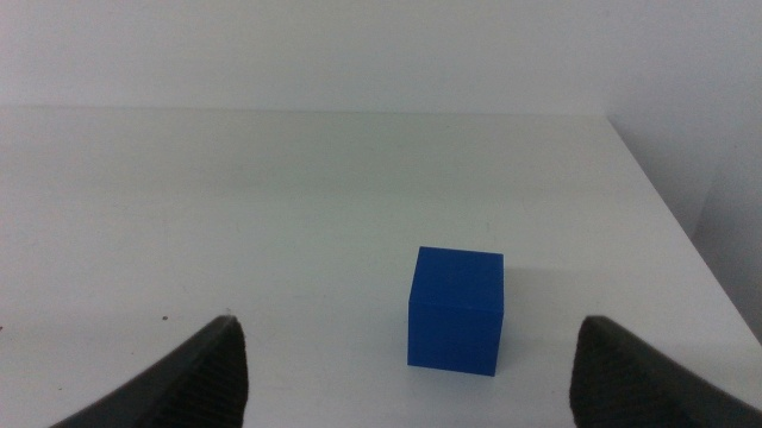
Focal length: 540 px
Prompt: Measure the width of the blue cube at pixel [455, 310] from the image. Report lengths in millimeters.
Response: 48 millimeters

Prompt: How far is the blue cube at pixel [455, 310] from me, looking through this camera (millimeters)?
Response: 277 millimeters

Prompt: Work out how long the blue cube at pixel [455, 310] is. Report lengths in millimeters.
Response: 67 millimeters

